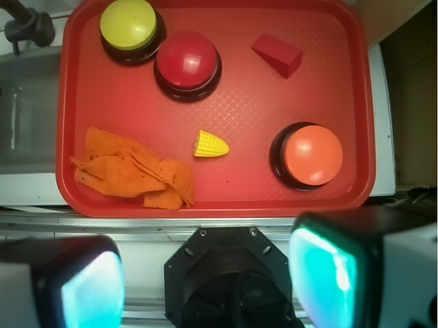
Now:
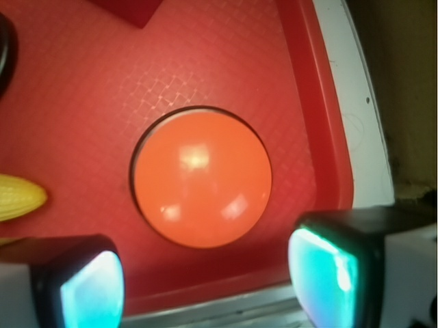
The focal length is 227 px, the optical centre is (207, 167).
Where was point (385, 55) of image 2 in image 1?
[402, 115]
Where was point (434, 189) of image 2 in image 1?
[417, 187]
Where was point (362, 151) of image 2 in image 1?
[381, 162]
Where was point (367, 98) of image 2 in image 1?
[388, 135]
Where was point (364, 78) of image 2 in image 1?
[389, 125]
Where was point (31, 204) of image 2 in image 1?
[223, 152]
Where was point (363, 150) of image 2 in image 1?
[382, 161]
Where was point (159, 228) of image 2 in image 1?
[291, 172]
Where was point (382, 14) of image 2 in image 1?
[405, 93]
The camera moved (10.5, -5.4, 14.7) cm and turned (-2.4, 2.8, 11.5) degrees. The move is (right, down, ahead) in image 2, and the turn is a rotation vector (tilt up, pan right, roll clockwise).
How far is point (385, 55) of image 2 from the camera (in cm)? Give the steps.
In image 1: (402, 115)
Lens distortion: too large to triangulate
Depth ≈ 14.9 cm
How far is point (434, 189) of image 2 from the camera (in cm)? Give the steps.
In image 1: (417, 187)
Lens distortion: too large to triangulate
Depth ≈ 13.9 cm
